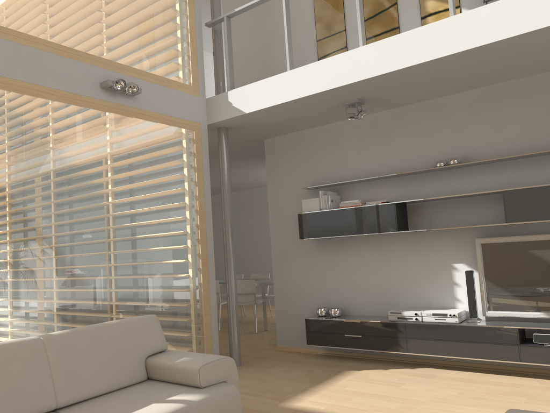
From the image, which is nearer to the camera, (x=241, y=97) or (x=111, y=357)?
(x=111, y=357)

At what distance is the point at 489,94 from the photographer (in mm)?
4609

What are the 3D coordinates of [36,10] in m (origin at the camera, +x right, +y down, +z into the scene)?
(-1.95, -1.60, 3.88)

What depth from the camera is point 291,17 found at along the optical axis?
605cm

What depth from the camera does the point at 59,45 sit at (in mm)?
4011

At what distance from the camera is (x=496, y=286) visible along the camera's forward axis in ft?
14.5

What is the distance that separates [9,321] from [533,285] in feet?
14.1

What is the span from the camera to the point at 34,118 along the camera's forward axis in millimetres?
3778

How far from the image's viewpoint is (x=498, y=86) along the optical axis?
456cm

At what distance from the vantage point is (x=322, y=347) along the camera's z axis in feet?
18.5

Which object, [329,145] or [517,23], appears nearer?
[517,23]

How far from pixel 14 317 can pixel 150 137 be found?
2.03 m

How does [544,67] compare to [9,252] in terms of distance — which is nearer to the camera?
[9,252]

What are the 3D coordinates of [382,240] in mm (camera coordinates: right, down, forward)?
(1175, 374, 5223)

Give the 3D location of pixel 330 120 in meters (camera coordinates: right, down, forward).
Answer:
(0.64, -0.99, 5.52)

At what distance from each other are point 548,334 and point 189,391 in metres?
3.02

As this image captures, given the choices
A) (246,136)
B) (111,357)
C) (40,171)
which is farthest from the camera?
(246,136)

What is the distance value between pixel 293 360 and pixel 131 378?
2587 millimetres

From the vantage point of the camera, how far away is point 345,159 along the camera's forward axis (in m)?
5.53

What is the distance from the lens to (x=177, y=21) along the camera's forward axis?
5.15 m

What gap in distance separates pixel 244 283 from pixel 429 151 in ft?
12.0

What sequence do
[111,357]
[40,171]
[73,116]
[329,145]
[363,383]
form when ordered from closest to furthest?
[111,357], [40,171], [73,116], [363,383], [329,145]

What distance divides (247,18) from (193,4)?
4.20ft
